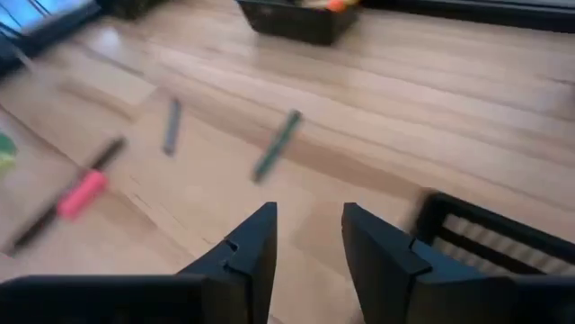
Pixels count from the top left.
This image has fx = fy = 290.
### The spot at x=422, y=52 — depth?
329mm.

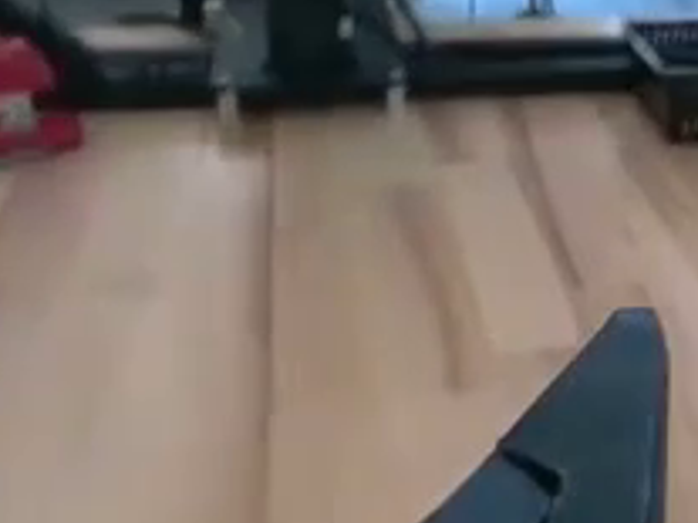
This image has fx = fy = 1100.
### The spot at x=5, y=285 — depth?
553mm.

